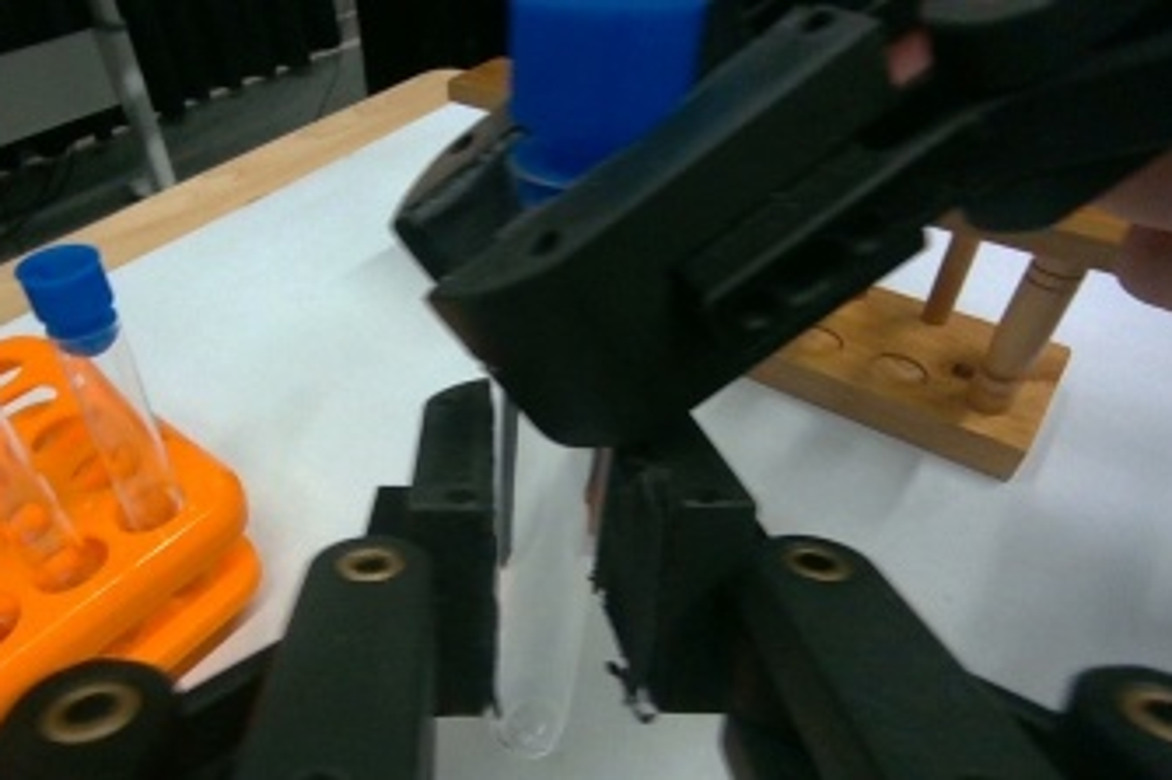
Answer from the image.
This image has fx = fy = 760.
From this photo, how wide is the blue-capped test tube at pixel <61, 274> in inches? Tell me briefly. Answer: Best guess: 0.5 in.
